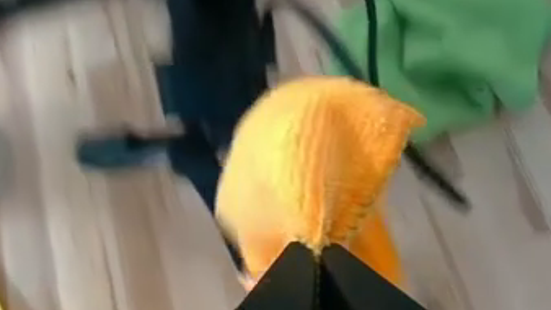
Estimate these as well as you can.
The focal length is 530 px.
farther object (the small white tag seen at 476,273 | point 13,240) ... Not in view.
the orange towel seen at 318,212 distance to camera (m) ... 0.113
